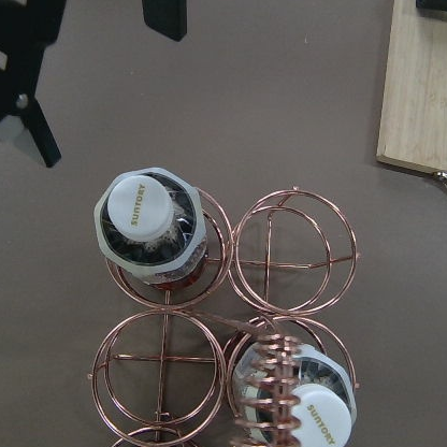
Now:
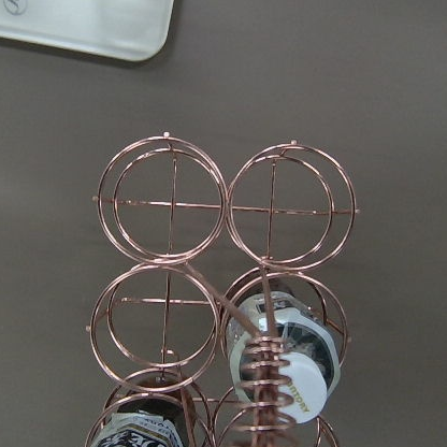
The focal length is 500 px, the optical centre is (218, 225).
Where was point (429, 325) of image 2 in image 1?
out of view
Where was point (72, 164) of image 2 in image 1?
out of view
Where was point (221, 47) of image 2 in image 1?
out of view
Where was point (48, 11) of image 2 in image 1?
out of view
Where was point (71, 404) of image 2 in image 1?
out of view
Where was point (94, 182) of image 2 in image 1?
out of view
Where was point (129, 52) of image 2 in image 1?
out of view
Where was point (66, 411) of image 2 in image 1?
out of view
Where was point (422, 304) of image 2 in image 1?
out of view
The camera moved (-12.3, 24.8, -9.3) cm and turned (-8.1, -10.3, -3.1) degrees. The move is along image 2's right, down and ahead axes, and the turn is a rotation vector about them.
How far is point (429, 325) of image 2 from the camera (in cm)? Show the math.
Same point in image 1: out of view, so can't triangulate
Depth by eye ≈ 52.6 cm
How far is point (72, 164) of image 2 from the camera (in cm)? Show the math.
Same point in image 1: out of view, so can't triangulate
Depth by eye ≈ 54.4 cm
